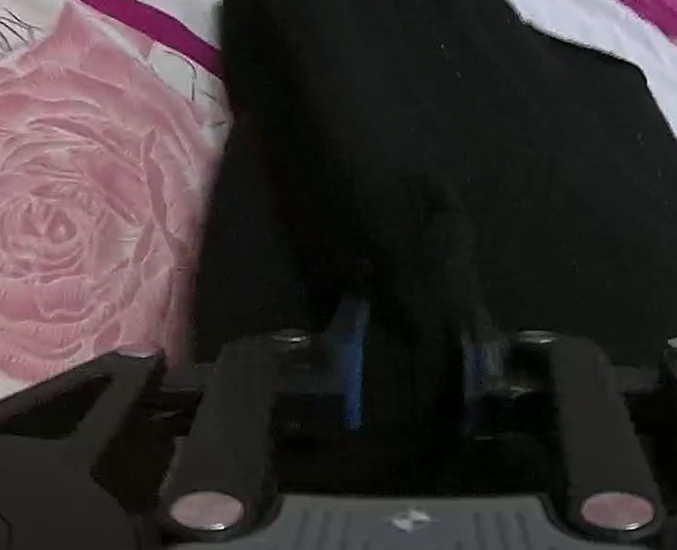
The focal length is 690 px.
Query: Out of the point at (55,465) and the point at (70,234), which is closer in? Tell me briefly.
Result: The point at (55,465) is in front.
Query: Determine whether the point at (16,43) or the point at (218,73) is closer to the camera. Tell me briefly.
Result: Closer: the point at (16,43)
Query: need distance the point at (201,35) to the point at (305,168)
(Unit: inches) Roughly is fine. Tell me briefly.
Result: 3 inches
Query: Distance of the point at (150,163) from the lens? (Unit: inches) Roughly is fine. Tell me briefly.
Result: Maybe 8 inches.
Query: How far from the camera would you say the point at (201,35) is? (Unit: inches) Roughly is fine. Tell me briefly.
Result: Depth: 10 inches.
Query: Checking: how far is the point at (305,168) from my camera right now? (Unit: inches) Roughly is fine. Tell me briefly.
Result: Around 8 inches.
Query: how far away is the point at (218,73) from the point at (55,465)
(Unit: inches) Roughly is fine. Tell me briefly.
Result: 8 inches
